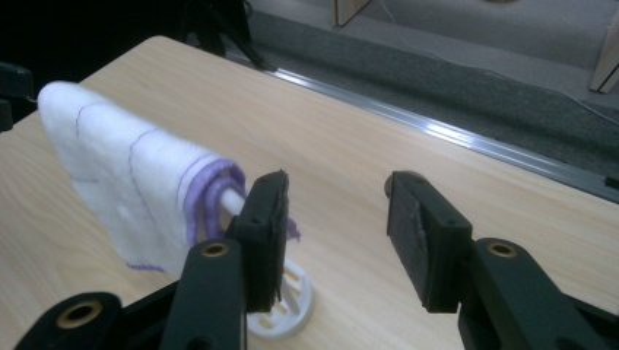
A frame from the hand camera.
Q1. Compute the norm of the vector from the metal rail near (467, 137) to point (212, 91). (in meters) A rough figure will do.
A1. 0.99 meters.

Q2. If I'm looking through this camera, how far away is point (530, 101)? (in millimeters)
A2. 1234 millimeters.

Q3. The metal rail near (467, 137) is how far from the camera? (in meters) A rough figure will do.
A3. 1.15 meters.

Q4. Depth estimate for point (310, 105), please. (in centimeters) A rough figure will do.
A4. 44 centimeters.

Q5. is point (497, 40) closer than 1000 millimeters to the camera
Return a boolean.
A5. False

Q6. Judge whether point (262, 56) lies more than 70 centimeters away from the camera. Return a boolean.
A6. True

